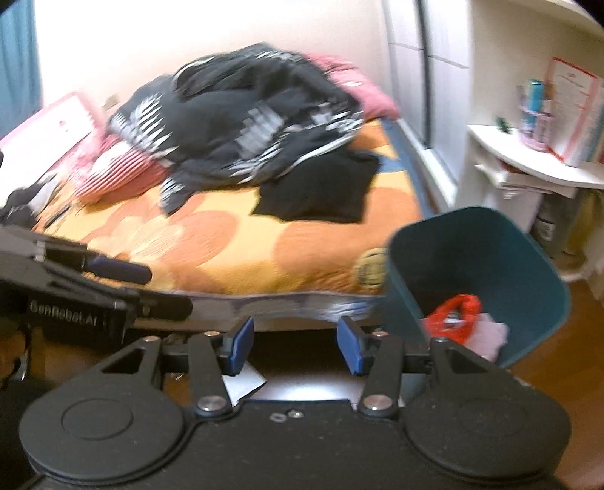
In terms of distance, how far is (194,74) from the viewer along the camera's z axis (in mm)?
586

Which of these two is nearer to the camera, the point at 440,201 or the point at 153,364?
the point at 153,364

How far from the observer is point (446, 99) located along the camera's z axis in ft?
2.731

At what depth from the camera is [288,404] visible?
0.058 m

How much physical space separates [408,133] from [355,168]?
40.83 inches

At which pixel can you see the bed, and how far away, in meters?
(245, 245), 0.503 meters

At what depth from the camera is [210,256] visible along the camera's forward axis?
1.663 ft

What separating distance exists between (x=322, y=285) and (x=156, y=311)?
358 mm

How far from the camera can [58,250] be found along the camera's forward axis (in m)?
0.141

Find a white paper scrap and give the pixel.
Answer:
(244, 385)

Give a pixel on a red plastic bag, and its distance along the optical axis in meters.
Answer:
(453, 309), 0.387 meters

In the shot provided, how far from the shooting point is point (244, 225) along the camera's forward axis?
533mm

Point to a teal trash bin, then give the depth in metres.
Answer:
(472, 256), 0.414 metres

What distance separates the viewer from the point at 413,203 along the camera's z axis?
1.563ft

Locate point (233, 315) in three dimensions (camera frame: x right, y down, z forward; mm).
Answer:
(-128, 118, 561)

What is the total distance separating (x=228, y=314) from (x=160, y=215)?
1.001 feet

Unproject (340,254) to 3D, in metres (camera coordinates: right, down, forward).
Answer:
(0.072, -0.004, 0.454)

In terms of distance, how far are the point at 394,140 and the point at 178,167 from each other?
0.563m

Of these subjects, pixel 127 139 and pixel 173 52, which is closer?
pixel 127 139

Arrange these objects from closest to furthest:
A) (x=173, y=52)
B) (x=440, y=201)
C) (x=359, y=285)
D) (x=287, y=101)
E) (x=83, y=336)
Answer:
1. (x=83, y=336)
2. (x=359, y=285)
3. (x=287, y=101)
4. (x=440, y=201)
5. (x=173, y=52)

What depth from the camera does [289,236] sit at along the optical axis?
0.490m
